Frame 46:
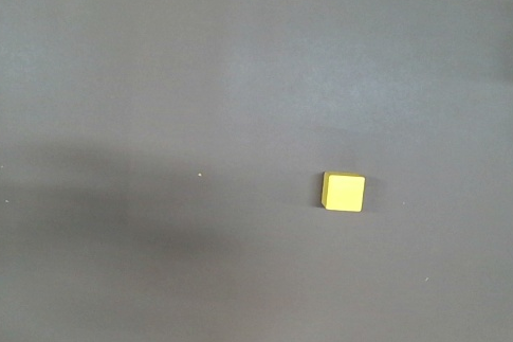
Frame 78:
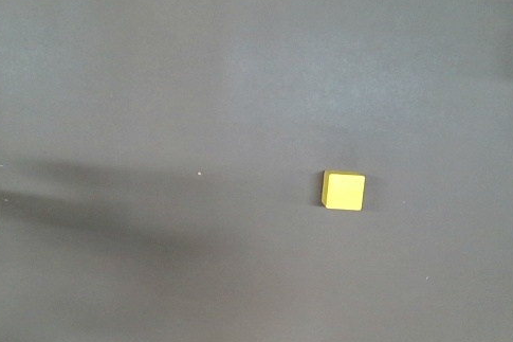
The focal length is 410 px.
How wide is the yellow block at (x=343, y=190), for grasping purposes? 5.7 cm.
